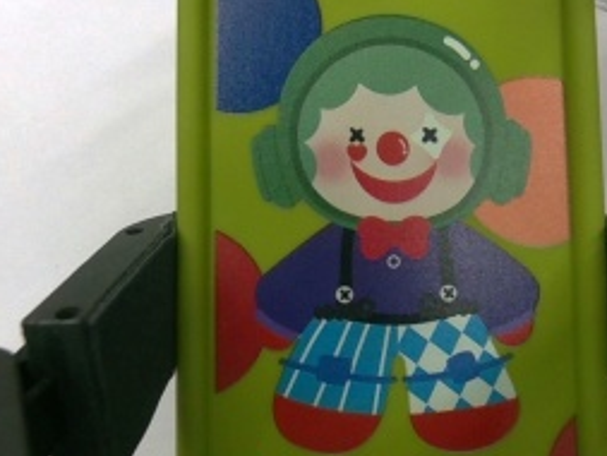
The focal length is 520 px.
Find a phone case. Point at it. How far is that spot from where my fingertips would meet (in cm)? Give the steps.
Where the fingertips would meet: pixel (387, 241), depth ≈ 11.4 cm
Phone case: pixel (394, 327), depth ≈ 8.4 cm
Ahead = object depth - fingertip depth = 8.4 - 11.4 = -3.0 cm
Right of the fingertips ≈ -0.1 cm
Down from the fingertips ≈ 1.2 cm
Straight-line distance = √(ahead² + right² + down²) = √((-3.0)² + (-0.1)² + 1.2²) = 3.2 cm
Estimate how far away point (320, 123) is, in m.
0.086
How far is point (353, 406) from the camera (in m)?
0.083
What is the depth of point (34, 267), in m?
0.183
